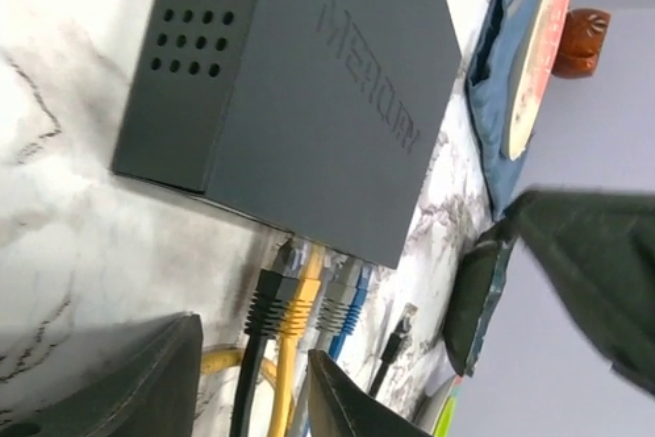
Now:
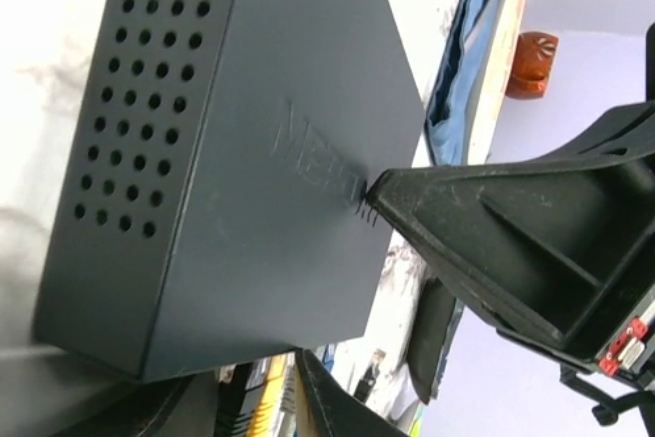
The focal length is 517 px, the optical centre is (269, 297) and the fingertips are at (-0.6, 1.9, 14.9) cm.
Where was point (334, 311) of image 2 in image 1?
[370, 231]
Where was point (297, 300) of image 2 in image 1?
[334, 194]
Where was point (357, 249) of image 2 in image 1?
[392, 172]
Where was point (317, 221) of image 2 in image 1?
[354, 122]
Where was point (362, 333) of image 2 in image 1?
[395, 267]
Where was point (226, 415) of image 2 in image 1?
[262, 298]
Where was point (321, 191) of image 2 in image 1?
[360, 90]
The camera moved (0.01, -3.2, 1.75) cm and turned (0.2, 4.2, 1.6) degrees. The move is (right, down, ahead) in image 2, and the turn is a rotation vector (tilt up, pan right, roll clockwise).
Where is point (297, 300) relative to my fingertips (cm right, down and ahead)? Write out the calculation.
Match in image 1: (334, 194)
Lens distortion: small
Without the rotation = (334, 194) rotated by (-0.2, -4.2, -1.6) degrees = (293, 195)
Parallax in y = 195 − 300 = -105 px
Pixels from centre = 195 − 297 = -102 px
Depth = (focal length × move down − pixels from centre × move ahead) ÷ parallax = (517 × (-3.2) − (-102) × 1.75) ÷ (-105) = (-1654.4 − (-178.5)) ÷ (-105) = -1475.9 ÷ (-105) = 14.1 cm
Right of the camera = (x − centre x) × depth ÷ focal length = (297 − 269) × 14.1 ÷ 517 = 0.8 cm
Down from the camera = (y − centre y) × depth ÷ focal length = (300 − 297) × 14.1 ÷ 517 = 0.1 cm
Offset = (right, down, depth) − fingertips = (0.8, 0.1, 14.1) − (-0.6, 1.9, 14.9) = (1.4, -1.8, -0.8) cm
Is that point where the fingertips would close? no
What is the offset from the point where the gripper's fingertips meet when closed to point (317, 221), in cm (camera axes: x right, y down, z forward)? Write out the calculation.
Match in image 1: (354, 122)
Lens distortion: small
Without the rotation = (354, 122) rotated by (-0.2, -4.2, -1.6) degrees = (311, 124)
Parallax in y = 124 − 221 = -97 px
Pixels from centre = 124 − 297 = -173 px
Depth = (focal length × move down − pixels from centre × move ahead) ÷ parallax = (517 × (-3.2) − (-173) × 1.75) ÷ (-97) = (-1654.4 − (-302.75)) ÷ (-97) = -1351.65 ÷ (-97) = 13.9 cm
Right of the camera = (x − centre x) × depth ÷ focal length = (317 − 269) × 13.9 ÷ 517 = 1.3 cm
Down from the camera = (y − centre y) × depth ÷ focal length = (221 − 297) × 13.9 ÷ 517 = -2.0 cm
Offset = (right, down, depth) − fingertips = (1.3, -2.0, 13.9) − (-0.6, 1.9, 14.9) = (1.9, -3.9, -1.0) cm
Is that point where the fingertips would close? no
